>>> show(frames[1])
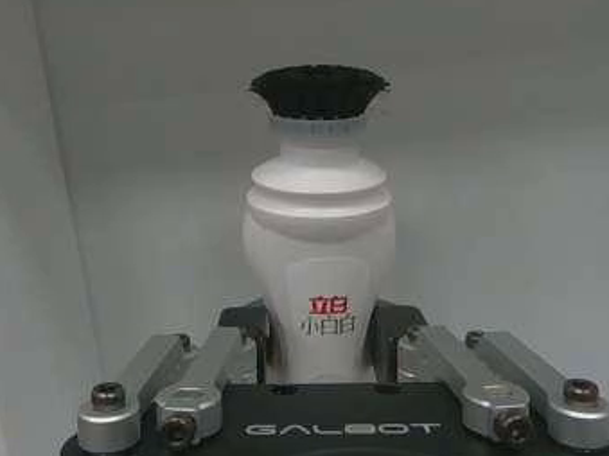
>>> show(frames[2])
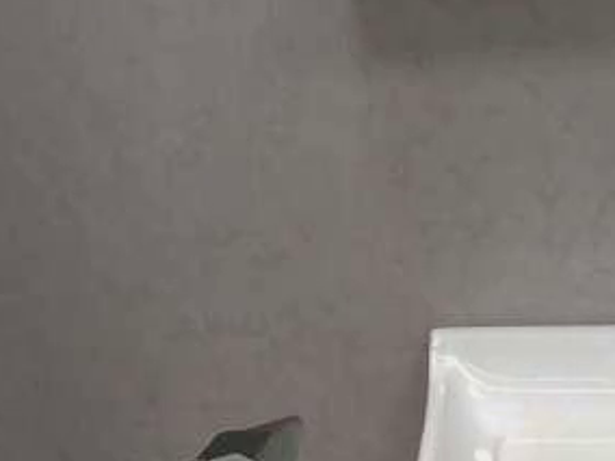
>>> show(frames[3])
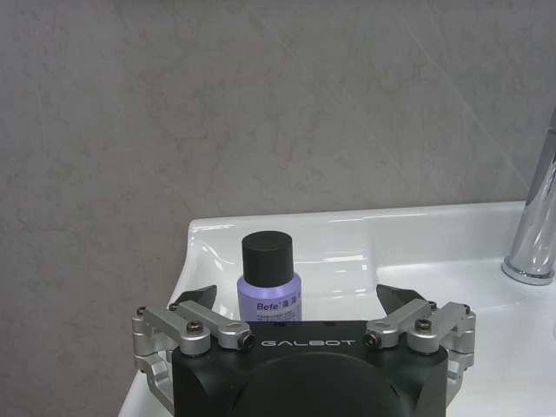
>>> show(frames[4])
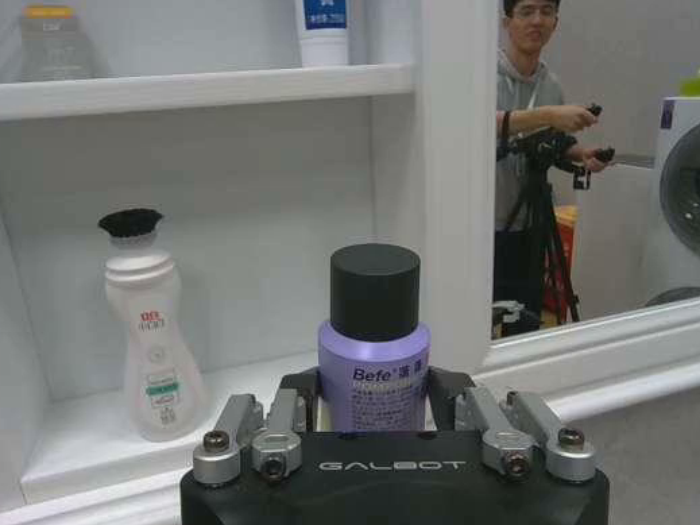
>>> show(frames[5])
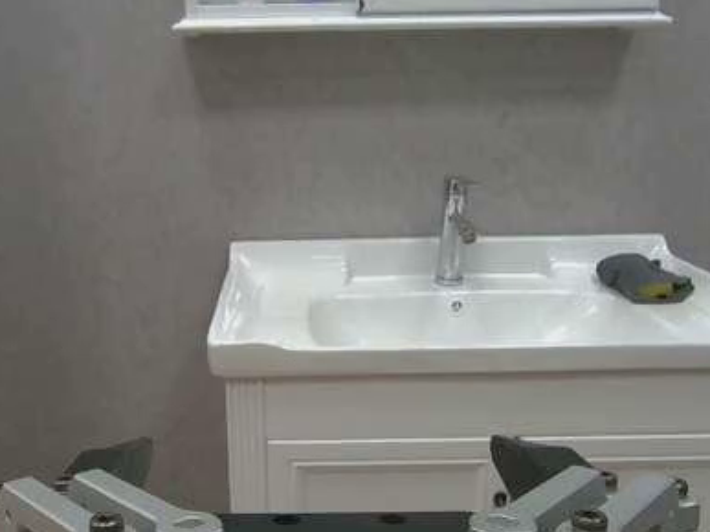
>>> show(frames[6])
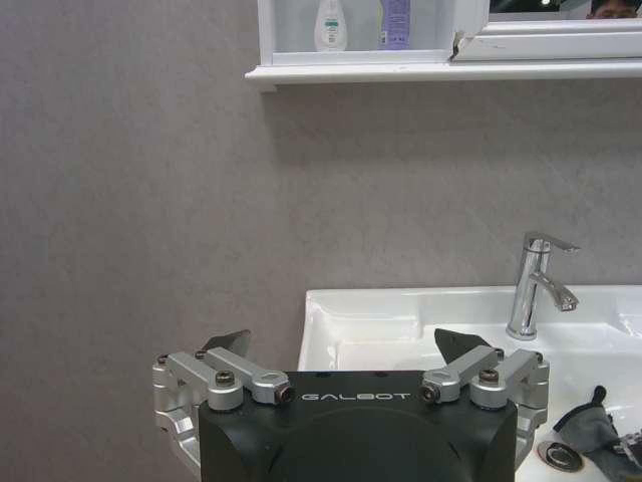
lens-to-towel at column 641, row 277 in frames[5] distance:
48.6 inches
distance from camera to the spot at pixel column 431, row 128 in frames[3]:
16.0 inches
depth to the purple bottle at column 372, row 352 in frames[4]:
7.2 inches
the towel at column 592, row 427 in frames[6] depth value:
23.4 inches
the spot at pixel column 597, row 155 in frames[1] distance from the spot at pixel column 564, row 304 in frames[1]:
2.5 inches
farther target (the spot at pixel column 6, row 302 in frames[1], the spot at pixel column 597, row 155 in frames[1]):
the spot at pixel column 597, row 155 in frames[1]
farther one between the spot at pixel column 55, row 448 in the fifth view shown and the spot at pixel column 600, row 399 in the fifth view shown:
the spot at pixel column 55, row 448 in the fifth view shown
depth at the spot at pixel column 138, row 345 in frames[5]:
54.6 inches
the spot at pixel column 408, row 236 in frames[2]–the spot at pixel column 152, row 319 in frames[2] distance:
9.9 inches
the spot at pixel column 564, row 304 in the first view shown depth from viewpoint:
11.7 inches
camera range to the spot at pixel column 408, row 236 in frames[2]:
29.8 inches
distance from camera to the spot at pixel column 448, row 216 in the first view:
11.2 inches
